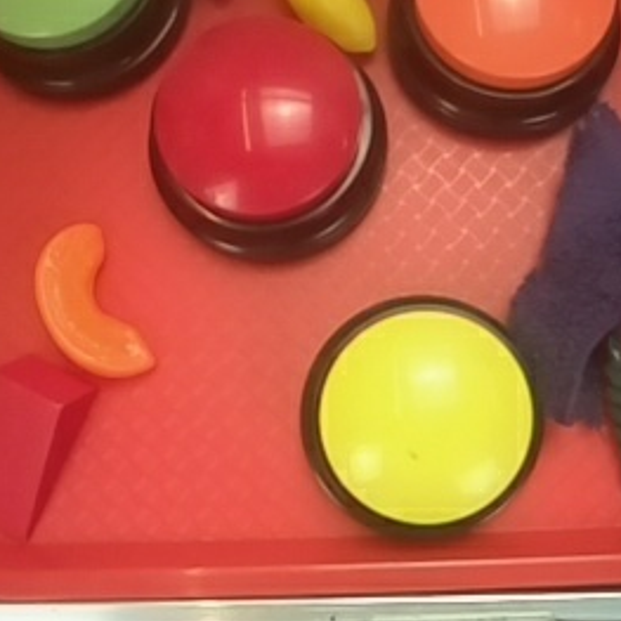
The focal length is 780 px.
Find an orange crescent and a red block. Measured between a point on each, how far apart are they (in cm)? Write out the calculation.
Orange crescent: at (93, 303), depth ≈ 28.1 cm
Red block: at (27, 442), depth ≈ 27.2 cm
Gap across the image ≈ 5.4 cm
Depth gap = 28.1 − 27.2 = 0.9 cm
Distance = √(gap across the image² + depth gap²) = √(5.4² + 0.9²) = 5.5 cm
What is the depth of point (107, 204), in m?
0.292
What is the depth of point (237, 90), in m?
0.259
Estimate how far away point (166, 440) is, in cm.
28.8
